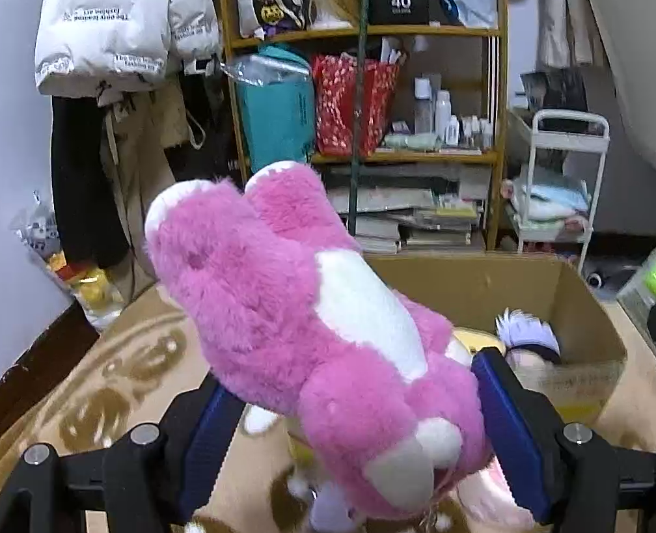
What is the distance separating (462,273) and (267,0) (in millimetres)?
846

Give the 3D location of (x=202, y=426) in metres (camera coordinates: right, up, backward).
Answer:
(-0.028, -0.035, -0.080)

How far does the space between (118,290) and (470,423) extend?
3.756ft

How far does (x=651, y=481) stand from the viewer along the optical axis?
0.175ft

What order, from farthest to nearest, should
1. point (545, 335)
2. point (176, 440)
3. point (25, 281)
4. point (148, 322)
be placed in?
point (25, 281) > point (148, 322) > point (545, 335) > point (176, 440)

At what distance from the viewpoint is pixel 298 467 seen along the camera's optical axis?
29.2cm

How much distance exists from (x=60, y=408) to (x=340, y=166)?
0.892 m

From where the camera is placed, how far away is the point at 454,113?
1.112m

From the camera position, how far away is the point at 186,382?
15.37 inches

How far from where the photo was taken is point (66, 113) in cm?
77.1

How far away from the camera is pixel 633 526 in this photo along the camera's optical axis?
191mm

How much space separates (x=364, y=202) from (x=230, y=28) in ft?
1.932

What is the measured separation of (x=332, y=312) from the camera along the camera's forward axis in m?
0.093

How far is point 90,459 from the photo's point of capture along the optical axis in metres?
0.070

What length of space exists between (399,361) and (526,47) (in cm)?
126.7

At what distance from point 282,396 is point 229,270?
1.18 inches

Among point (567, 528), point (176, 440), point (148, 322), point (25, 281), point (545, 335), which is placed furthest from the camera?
point (25, 281)

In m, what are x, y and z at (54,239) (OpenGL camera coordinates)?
(-0.744, 0.062, -0.903)

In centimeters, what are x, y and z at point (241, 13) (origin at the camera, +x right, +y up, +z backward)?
(-22.9, 62.0, -84.0)

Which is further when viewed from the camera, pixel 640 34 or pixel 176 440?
pixel 640 34

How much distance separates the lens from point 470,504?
0.235 metres

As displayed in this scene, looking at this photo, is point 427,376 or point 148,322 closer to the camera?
point 427,376

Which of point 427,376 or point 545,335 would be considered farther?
point 545,335
